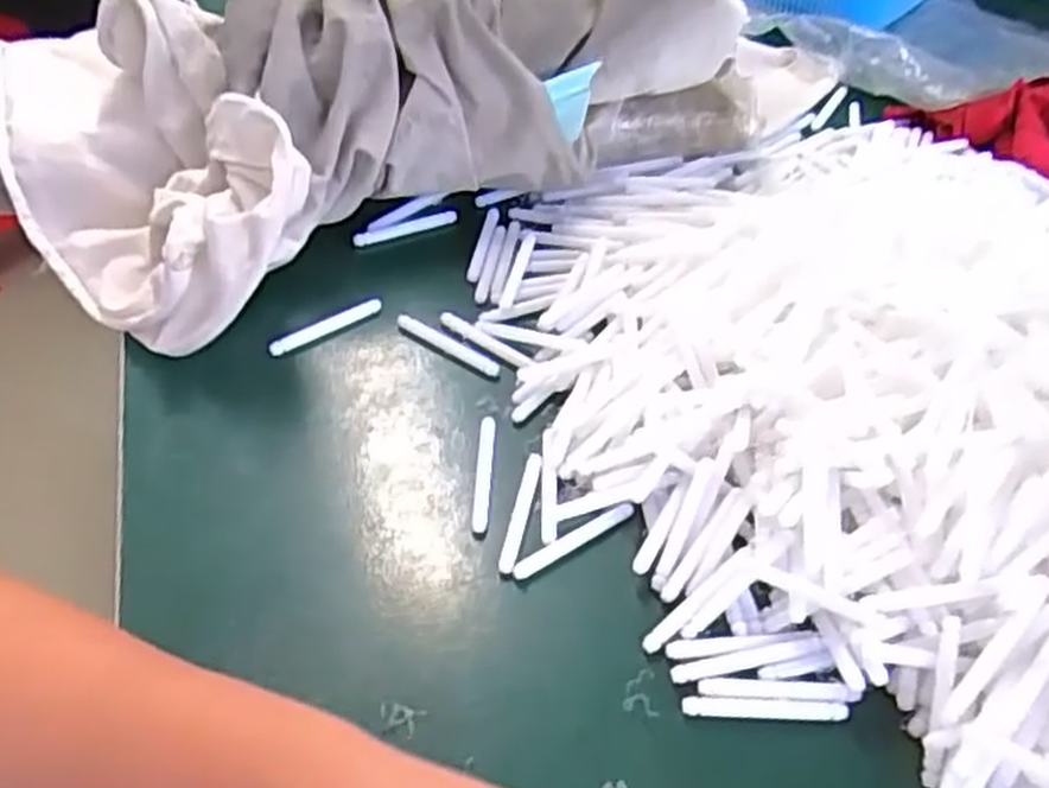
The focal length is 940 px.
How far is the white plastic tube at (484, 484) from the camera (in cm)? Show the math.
Edges: (488, 416), (478, 536)
Real span ≈ 5.2 cm
Span in pixels = √((488 - 478)² + (536 - 416)²) = 120 px
Distance = focal length × real span / span in pixels = 940 × 5.2 / 120 = 40.7 cm
